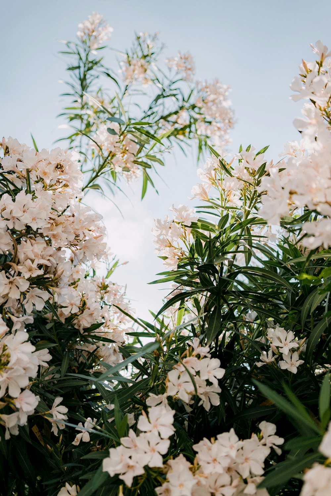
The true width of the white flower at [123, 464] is 4.4 cm.
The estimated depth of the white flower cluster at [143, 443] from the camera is 58.9 cm.
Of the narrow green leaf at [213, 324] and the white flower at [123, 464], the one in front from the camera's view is the white flower.
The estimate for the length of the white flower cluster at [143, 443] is 12.3 cm.
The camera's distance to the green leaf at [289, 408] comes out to 53.7 cm.
